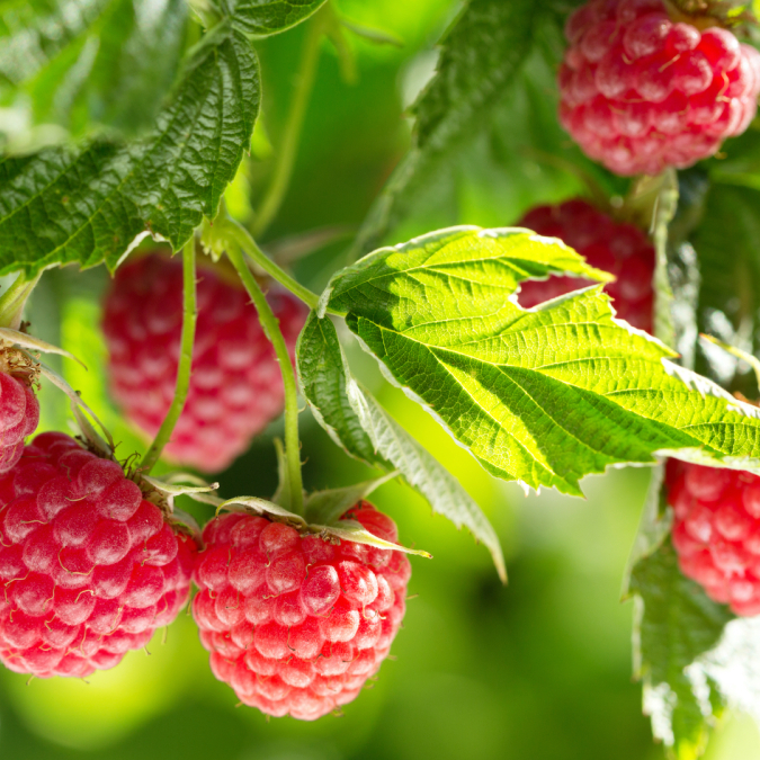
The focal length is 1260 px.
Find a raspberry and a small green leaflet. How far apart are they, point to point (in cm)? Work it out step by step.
Raspberry: at (69, 563), depth ≈ 10.9 cm
Small green leaflet: at (547, 369), depth ≈ 10.6 cm
Difference across the image ≈ 4.4 cm
Depth difference = 10.9 - 10.6 = 0.3 cm
Straight-line distance = √(difference across the image² + depth difference²) = √(4.4² + 0.3²) = 4.4 cm
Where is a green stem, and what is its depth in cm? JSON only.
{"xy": [286, 378], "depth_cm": 11.2}
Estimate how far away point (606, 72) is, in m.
0.116
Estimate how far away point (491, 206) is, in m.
0.151
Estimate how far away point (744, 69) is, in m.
0.116
